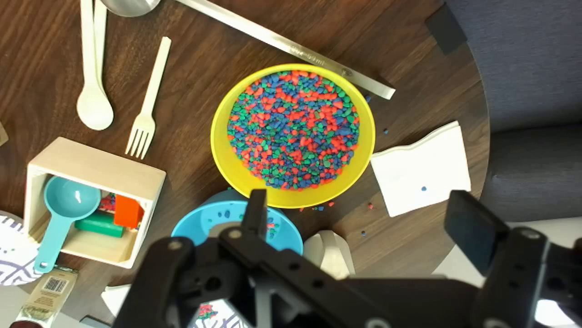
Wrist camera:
How far does the camera sit from the spot at pixel (186, 52)?
36.1 centimetres
How far does the camera sit from the spot at pixel (566, 169)?
105.8 centimetres
How far does the camera sit from the spot at pixel (180, 306)?
9.4 centimetres
